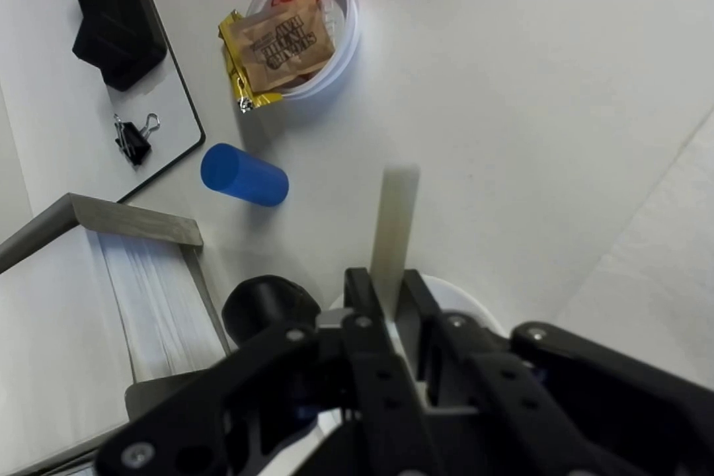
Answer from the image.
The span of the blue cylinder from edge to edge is 1 in.
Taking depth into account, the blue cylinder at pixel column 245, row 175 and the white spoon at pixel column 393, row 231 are 6 in apart.
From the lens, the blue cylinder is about 12 in away.
